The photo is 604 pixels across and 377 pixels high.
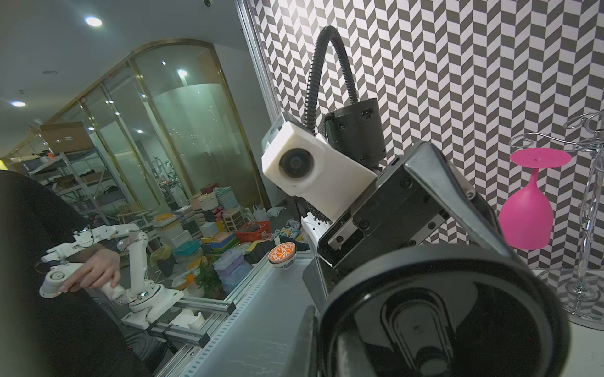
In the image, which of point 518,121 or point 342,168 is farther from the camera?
point 518,121

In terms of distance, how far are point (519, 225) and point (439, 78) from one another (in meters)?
0.34

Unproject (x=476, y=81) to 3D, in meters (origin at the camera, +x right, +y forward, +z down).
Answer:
(0.366, 0.480, -0.244)

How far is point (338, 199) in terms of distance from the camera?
0.15 metres

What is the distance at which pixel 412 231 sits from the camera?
142 millimetres

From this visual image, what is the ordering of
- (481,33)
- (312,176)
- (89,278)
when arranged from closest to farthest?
(312,176) → (481,33) → (89,278)

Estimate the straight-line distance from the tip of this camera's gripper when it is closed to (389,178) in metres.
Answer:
0.08

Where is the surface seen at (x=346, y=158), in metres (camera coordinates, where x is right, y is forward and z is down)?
(0.021, 0.141, -0.023)

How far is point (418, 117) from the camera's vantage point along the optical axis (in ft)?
1.79

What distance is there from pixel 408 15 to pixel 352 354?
2.063 feet

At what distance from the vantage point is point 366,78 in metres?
0.55

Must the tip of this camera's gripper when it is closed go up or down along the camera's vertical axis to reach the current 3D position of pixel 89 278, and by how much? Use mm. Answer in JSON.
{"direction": "down", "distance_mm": 149}

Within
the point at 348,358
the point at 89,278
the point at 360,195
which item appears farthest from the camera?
the point at 89,278

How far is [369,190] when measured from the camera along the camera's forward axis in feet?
0.47

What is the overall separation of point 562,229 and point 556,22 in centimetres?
42.7

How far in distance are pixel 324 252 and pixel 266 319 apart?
0.62m

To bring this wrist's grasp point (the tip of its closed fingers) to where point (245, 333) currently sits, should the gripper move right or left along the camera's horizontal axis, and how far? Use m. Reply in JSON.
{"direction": "left", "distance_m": 0.208}

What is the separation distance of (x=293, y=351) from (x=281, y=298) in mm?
717

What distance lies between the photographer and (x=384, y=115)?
0.57 meters

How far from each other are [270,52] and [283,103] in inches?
5.18

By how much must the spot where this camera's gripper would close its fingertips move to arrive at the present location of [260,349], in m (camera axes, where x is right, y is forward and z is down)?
(-0.146, 0.473, 0.337)

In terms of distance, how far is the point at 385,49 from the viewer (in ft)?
1.69

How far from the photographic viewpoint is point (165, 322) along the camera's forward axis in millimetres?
727

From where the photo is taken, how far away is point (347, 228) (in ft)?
0.49

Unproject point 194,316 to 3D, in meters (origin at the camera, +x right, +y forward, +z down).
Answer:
(-0.415, 0.728, 0.391)

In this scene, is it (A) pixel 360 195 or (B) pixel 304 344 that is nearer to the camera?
(B) pixel 304 344

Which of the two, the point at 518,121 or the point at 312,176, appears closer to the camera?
the point at 312,176
